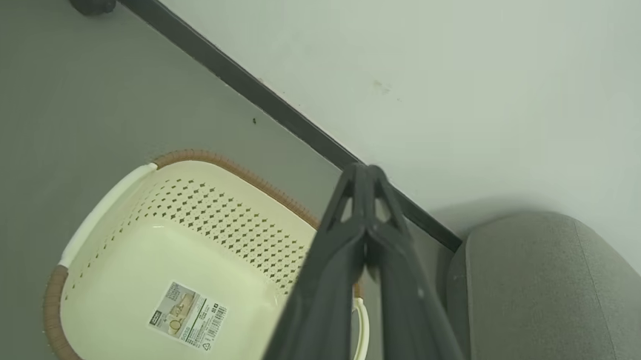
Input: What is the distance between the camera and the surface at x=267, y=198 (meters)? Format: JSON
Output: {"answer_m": 0.453}
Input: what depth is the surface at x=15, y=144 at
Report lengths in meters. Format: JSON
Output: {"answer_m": 0.435}
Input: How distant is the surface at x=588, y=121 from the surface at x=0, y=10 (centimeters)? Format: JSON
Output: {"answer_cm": 87.0}
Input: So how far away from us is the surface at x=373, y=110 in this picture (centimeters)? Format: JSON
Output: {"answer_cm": 64.0}
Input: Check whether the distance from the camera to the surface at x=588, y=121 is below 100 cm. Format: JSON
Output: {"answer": true}
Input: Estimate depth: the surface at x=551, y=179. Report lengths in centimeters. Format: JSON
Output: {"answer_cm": 64.9}
